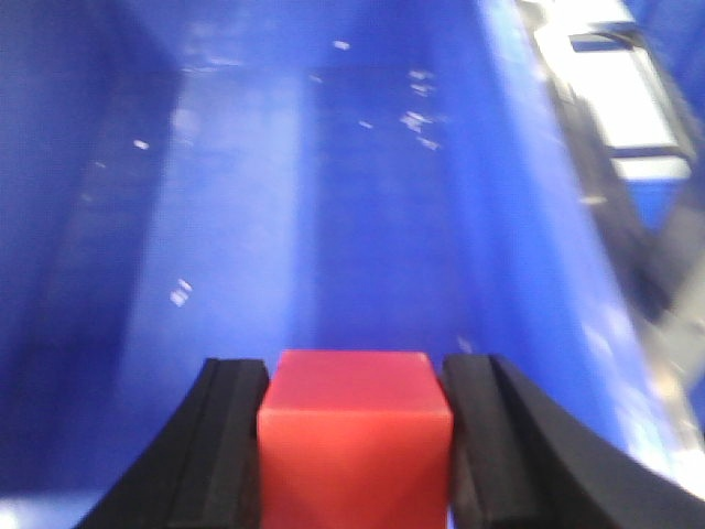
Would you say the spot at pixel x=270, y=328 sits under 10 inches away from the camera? No.
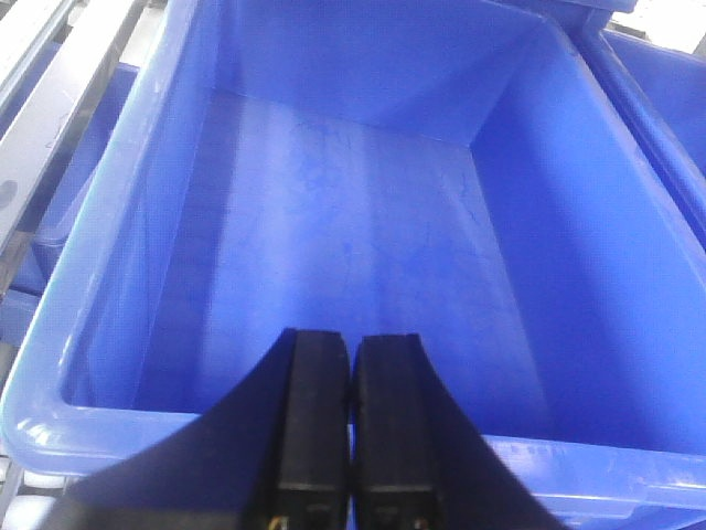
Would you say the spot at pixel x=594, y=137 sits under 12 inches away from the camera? No.
